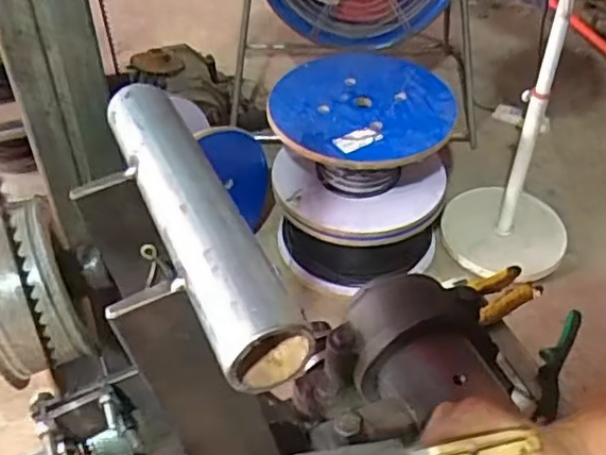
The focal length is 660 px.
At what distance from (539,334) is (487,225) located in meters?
0.31

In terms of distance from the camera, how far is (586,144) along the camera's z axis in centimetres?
208.2

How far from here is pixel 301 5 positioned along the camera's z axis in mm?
1843

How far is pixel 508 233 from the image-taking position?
1627mm

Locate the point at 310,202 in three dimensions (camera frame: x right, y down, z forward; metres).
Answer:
(0.017, -0.055, 1.450)

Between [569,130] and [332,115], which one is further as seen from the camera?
[569,130]

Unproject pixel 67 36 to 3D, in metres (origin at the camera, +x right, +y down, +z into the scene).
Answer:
(-0.122, -0.099, 0.347)

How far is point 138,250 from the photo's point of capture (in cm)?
33.6

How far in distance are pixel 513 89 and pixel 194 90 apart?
102.3 centimetres

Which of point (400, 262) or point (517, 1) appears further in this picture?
point (517, 1)

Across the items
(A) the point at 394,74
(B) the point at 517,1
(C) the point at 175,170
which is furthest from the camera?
(B) the point at 517,1

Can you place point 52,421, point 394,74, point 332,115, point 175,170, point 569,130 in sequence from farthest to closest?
point 569,130 > point 394,74 > point 332,115 > point 52,421 > point 175,170

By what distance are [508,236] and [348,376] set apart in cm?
116.2

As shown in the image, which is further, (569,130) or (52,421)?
(569,130)

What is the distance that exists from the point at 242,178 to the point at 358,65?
0.40 metres

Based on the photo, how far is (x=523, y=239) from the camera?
1630mm

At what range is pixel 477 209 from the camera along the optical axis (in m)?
1.69

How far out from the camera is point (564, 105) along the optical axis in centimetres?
219.5

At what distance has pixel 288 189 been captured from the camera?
1482mm

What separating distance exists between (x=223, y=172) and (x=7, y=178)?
49.3cm

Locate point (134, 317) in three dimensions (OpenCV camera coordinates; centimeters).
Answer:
(-6.5, 3.5, 25.7)

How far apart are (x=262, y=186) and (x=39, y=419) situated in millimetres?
1332

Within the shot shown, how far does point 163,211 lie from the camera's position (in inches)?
10.81
